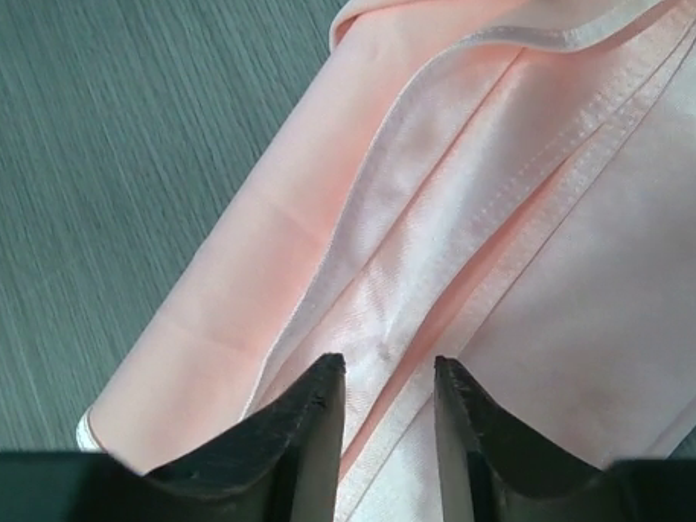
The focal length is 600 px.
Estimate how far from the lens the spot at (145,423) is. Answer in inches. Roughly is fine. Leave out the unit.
8

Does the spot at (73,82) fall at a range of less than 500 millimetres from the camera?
Yes

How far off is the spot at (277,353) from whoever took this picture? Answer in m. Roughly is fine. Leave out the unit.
0.19

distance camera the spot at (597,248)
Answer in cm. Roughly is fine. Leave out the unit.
17

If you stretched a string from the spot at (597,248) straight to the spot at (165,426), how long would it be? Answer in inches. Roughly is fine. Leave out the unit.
6

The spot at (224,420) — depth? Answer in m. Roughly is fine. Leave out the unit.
0.20

